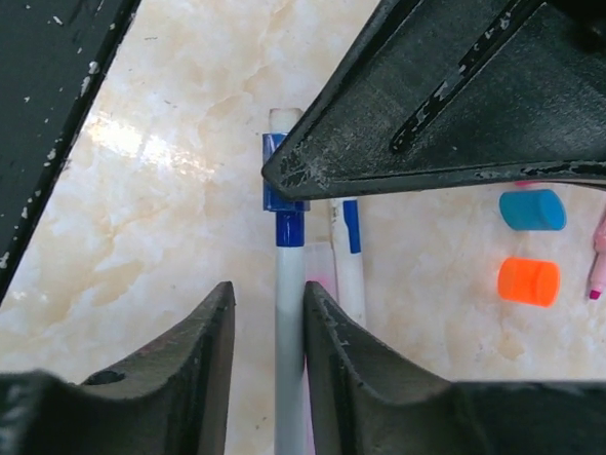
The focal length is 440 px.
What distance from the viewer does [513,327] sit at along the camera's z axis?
0.28m

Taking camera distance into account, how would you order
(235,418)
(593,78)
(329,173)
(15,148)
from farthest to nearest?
(235,418) > (15,148) > (329,173) > (593,78)

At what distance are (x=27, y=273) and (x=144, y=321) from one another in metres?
0.06

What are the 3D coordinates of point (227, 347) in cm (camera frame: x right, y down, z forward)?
(-2.0, 3.1, 11.4)

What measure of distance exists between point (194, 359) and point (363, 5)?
0.23 meters

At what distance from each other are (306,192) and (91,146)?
139 millimetres

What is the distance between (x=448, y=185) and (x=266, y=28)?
0.17 meters

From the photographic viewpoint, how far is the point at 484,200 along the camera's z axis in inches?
10.91

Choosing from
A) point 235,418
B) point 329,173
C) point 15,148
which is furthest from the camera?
point 235,418

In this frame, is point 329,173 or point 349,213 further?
point 349,213

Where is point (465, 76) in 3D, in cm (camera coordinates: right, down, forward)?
(3.6, -3.3, 10.0)

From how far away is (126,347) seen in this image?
21.4cm

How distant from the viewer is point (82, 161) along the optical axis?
20.7 cm

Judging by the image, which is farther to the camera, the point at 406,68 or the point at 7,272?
the point at 7,272

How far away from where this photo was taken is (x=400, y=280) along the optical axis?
26.0cm

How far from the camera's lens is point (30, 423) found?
0.102 feet

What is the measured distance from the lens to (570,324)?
29.9 centimetres

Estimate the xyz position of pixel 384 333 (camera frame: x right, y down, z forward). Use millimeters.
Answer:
(46, 61, 257)

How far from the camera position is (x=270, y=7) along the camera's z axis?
23.5cm

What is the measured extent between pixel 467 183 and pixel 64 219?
0.598ft

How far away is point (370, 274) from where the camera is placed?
25.4cm

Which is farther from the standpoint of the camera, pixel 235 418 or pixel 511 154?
pixel 235 418

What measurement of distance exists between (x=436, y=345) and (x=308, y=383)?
0.16 metres
